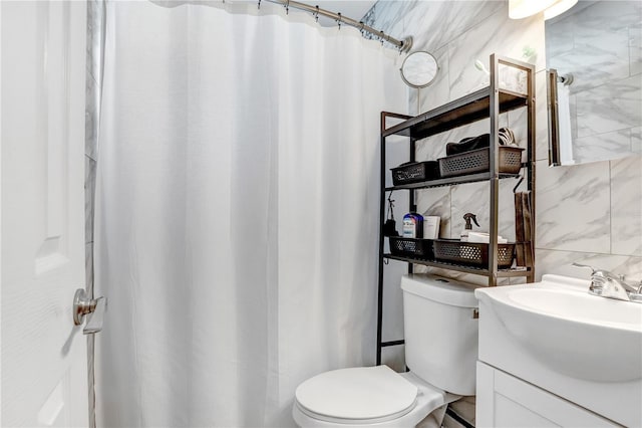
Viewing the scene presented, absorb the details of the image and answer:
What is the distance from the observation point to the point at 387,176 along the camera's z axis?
70.9 inches

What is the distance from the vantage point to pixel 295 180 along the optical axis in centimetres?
156

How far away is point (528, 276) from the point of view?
120 centimetres

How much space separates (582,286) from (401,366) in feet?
3.43

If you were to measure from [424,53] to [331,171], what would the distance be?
2.35ft

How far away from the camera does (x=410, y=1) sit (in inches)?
72.3

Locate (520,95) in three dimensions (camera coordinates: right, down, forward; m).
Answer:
(0.69, -0.41, 1.18)

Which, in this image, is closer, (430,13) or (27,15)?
(27,15)

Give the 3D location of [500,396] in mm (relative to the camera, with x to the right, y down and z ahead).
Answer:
(501, 509, 957)

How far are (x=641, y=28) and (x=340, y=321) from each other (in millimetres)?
1487

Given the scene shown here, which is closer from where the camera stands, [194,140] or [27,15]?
[27,15]

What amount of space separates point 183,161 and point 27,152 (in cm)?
103

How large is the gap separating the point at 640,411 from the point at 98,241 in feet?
5.35

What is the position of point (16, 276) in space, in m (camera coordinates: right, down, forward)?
(-0.33, 0.07, 0.37)

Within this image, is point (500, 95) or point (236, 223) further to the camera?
point (236, 223)

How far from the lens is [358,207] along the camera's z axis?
171 centimetres

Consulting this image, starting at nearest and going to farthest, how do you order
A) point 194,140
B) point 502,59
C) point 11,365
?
point 11,365 < point 502,59 < point 194,140

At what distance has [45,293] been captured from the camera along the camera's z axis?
45cm

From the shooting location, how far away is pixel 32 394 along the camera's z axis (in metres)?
0.40

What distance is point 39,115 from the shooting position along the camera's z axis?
17.6 inches

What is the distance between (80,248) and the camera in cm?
64

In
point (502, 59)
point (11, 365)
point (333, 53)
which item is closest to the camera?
point (11, 365)

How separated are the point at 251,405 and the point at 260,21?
1.68 metres
